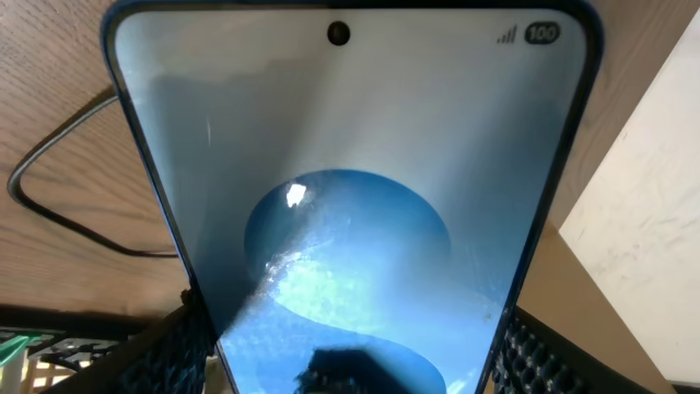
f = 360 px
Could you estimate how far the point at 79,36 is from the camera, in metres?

0.178 m

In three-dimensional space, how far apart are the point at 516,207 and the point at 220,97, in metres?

0.060 m

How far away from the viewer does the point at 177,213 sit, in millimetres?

75 mm

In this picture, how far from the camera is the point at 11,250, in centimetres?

29.1 cm

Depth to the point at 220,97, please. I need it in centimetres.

6.3 cm

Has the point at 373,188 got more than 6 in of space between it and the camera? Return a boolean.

false

